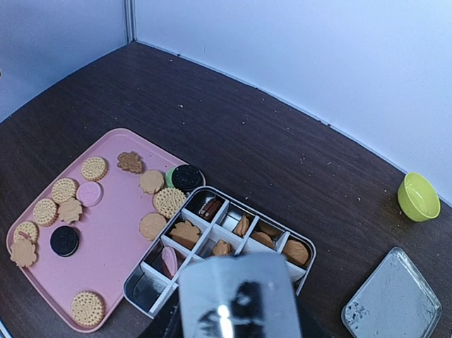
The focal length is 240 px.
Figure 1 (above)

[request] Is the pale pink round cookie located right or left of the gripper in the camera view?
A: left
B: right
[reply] A
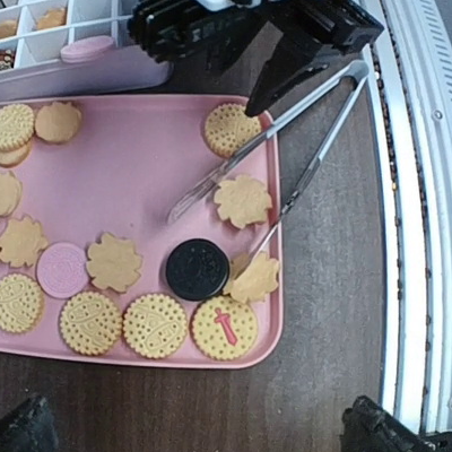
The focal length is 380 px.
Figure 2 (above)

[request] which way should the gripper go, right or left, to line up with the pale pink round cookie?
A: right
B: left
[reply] B
